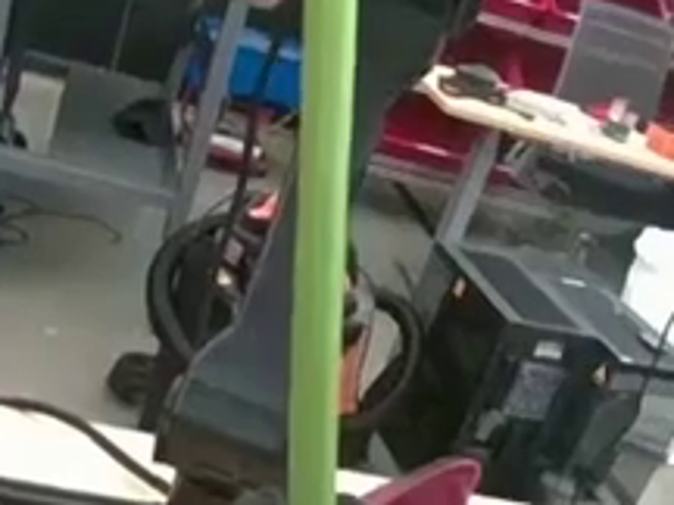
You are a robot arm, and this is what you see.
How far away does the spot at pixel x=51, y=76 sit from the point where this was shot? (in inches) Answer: About 131.7 in from the camera.
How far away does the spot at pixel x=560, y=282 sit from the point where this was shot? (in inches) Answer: About 103.8 in from the camera.
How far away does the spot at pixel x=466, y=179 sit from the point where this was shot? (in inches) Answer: About 132.2 in from the camera.
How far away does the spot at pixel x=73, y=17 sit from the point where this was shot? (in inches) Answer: About 137.7 in from the camera.
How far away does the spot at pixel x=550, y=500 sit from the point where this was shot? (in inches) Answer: About 93.8 in from the camera.
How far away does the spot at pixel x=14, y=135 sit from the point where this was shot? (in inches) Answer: About 112.4 in from the camera.
